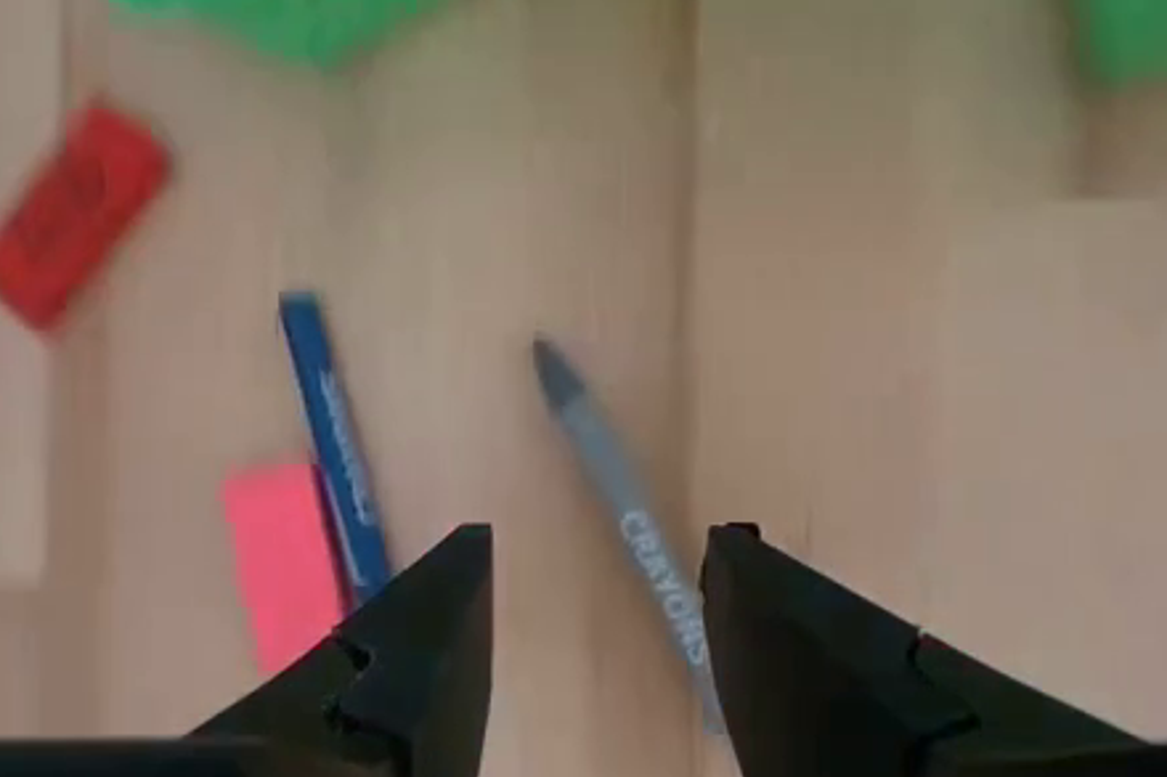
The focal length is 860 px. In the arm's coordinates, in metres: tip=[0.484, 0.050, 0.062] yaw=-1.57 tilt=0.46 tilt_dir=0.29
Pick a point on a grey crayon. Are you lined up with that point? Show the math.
Grey crayon: at (571, 404)
Where the gripper would land: (624, 532)
Gap right in the image ≈ -0.010 m
Gap up in the image ≈ 0.025 m
Image right, in the arm's axes = (cos(yaw), sin(yaw)) = (cos(-1.57), sin(-1.57)) = (0.001, -1.000)
Image up, in the arm's axes = (-sin(yaw), cos(yaw)) = (1.000, 0.001)
Move = gap right × image right + gap up × image up = -0.010 × (0.001, -1.000) + 0.025 × (1.000, 0.001) = (0.025, 0.010) m
Target = tip + move = (0.484, 0.050) + (0.025, 0.010) = (0.509, 0.060) m
Distance to move = √(0.025² + 0.010²) = 0.027 m
Lined up (within 0.02 m)? 0.027 ≥ 0.02, so no
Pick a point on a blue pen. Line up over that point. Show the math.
Blue pen: at (301, 308)
Where the gripper would land: (624, 532)
Gap right in the image ≈ -0.065 m
Gap up in the image ≈ 0.045 m
Image right, in the arm's axes = (cos(yaw), sin(yaw)) = (cos(-1.57), sin(-1.57)) = (0.001, -1.000)
Image up, in the arm's axes = (-sin(yaw), cos(yaw)) = (1.000, 0.001)
Move = gap right × image right + gap up × image up = -0.065 × (0.001, -1.000) + 0.045 × (1.000, 0.001) = (0.045, 0.065) m
Target = tip + move = (0.484, 0.050) + (0.045, 0.065) = (0.529, 0.115) m
Distance to move = √(0.045² + 0.065²) = 0.079 m
Lined up to begin with (within 0.02 m)? 0.079 ≥ 0.02, so no
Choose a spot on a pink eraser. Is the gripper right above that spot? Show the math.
Pink eraser: at (271, 497)
Where the gripper would land: (624, 532)
Gap right in the image ≈ -0.072 m
Gap up in the image ≈ 0.007 m
Image right, in the arm's axes = (cos(yaw), sin(yaw)) = (cos(-1.57), sin(-1.57)) = (0.001, -1.000)
Image up, in the arm's axes = (-sin(yaw), cos(yaw)) = (1.000, 0.001)
Move = gap right × image right + gap up × image up = -0.072 × (0.001, -1.000) + 0.007 × (1.000, 0.001) = (0.007, 0.072) m
Target = tip + move = (0.484, 0.050) + (0.007, 0.072) = (0.491, 0.122) m
Distance to move = √(0.007² + 0.072²) = 0.072 m
Lined up (within 0.02 m)? 0.072 ≥ 0.02, so no
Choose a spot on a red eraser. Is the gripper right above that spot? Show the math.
Red eraser: at (99, 181)
Where the gripper would land: (624, 532)
Gap right in the image ≈ -0.110 m
Gap up in the image ≈ 0.073 m
Image right, in the arm's axes = (cos(yaw), sin(yaw)) = (cos(-1.57), sin(-1.57)) = (0.001, -1.000)
Image up, in the arm's axes = (-sin(yaw), cos(yaw)) = (1.000, 0.001)
Move = gap right × image right + gap up × image up = -0.110 × (0.001, -1.000) + 0.073 × (1.000, 0.001) = (0.073, 0.110) m
Target = tip + move = (0.484, 0.050) + (0.073, 0.110) = (0.557, 0.160) m
Distance to move = √(0.073² + 0.110²) = 0.132 m
Lined up (within 0.02 m)? 0.132 ≥ 0.02, so no
